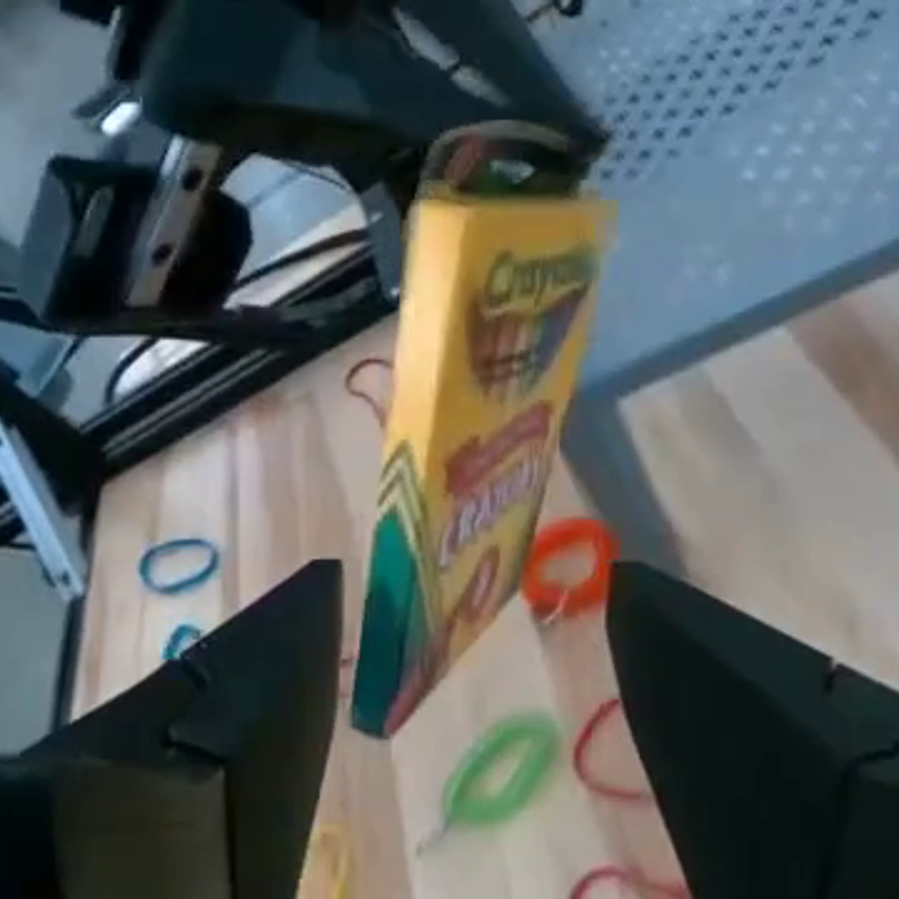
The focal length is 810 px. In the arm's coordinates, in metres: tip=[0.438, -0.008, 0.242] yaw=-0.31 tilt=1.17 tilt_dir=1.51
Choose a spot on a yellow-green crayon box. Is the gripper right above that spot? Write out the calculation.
Yellow-green crayon box: at (503, 258)
Spot straight below the gripper: below the picture
Offset right in the picture: about 0.018 m
Offset up in the picture: about 0.033 m
Picture right, in the arm's axes = (cos(yaw), sin(yaw)) = (cos(-0.31), sin(-0.31)) = (0.952, -0.305)
Picture up, in the arm's axes = (-sin(yaw), cos(yaw)) = (0.305, 0.952)
Move = offset right * picture right + offset up * picture up = 0.018 * (0.952, -0.305) + 0.033 * (0.305, 0.952) = (0.027, 0.026) m
Goal = tip + move = (0.438, -0.008) + (0.027, 0.026) = (0.465, 0.018) m
Length of the move = sqrt(0.027^2 + 0.026^2) = 0.037 m
Lined up (within 0.02 m)? 0.037 >= 0.02, so no
